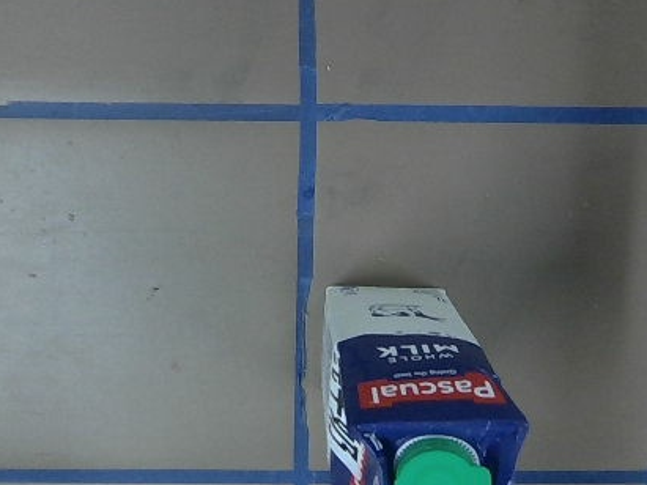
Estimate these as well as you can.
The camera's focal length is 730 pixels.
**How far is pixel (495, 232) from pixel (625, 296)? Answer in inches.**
Roughly 3.7 inches

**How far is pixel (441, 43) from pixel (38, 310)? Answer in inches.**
Roughly 11.6 inches

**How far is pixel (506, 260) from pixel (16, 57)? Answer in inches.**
Roughly 12.5 inches

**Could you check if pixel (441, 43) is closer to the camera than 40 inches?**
Yes

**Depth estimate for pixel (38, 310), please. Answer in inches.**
Roughly 18.1 inches

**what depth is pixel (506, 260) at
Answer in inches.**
Roughly 18.0 inches

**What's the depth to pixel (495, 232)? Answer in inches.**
Roughly 17.8 inches

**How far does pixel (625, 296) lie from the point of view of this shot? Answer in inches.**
Roughly 18.2 inches

